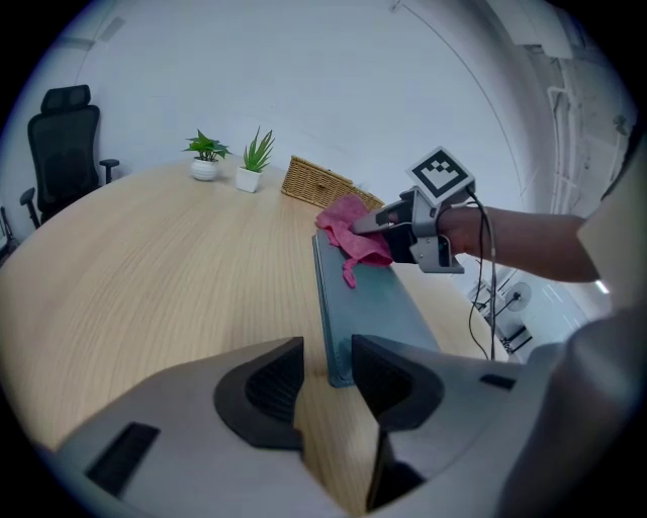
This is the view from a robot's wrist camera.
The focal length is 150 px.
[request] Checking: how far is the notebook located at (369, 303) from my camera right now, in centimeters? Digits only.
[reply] 17.0
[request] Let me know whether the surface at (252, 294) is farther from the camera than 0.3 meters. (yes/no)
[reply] No
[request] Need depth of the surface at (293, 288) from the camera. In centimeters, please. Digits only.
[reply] 15.4
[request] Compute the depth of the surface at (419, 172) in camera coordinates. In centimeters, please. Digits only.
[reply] 16.1
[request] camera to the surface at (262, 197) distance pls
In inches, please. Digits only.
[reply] 12.1
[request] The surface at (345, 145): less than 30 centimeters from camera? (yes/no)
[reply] No
